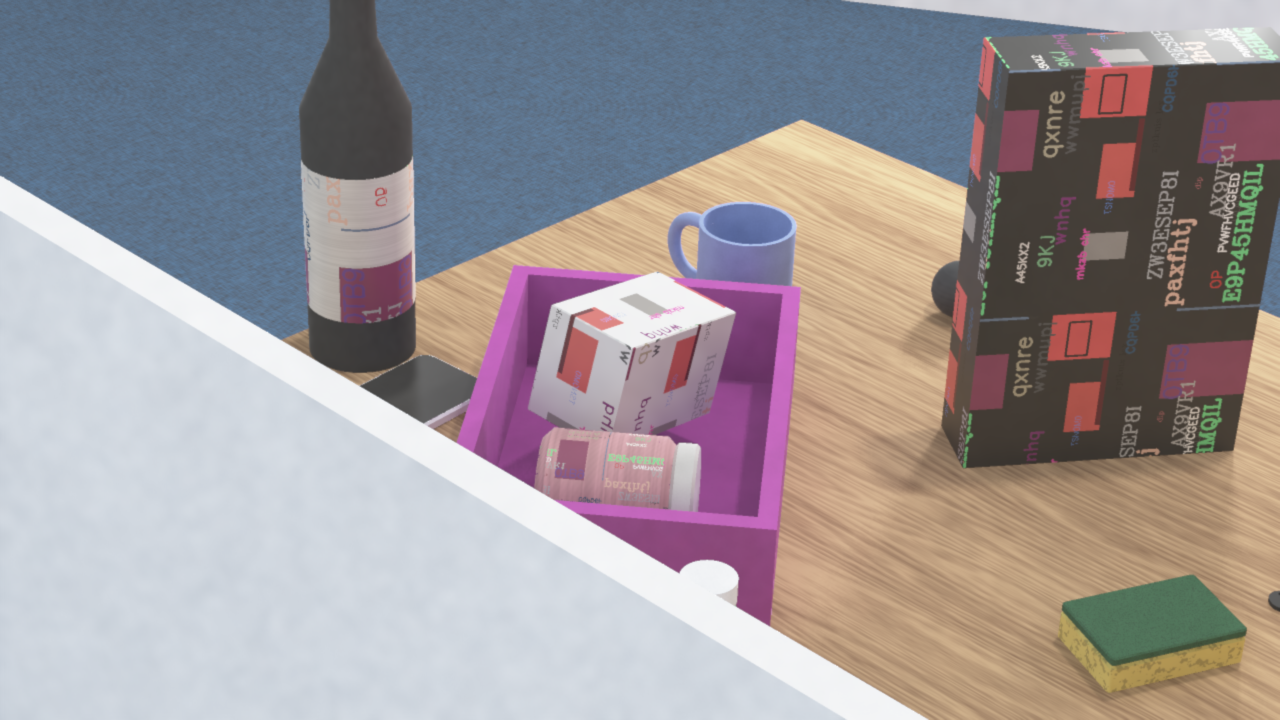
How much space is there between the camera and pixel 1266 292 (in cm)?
361.2

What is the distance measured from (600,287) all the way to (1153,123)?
0.397 meters

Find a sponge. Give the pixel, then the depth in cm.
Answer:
(1151, 633), 141.7 cm

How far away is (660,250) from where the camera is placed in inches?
73.70

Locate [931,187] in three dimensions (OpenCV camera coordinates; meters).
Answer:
(0.239, -0.141, 1.983)

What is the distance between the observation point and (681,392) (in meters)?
1.572

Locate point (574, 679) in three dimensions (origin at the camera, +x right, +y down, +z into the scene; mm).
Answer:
(-25, 122, 923)

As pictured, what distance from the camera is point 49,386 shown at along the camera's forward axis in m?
1.147

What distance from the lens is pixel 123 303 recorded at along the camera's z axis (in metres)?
1.069

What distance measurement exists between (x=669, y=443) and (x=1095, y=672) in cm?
28.9

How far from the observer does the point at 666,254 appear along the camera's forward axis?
1867 millimetres

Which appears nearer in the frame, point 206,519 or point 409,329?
point 206,519

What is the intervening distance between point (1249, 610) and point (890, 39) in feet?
9.906

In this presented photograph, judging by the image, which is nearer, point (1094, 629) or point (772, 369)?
point (1094, 629)

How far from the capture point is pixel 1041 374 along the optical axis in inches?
62.44

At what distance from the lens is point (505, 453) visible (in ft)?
5.275

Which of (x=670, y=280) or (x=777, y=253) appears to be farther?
(x=777, y=253)

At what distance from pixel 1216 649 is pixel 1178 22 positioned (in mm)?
3192
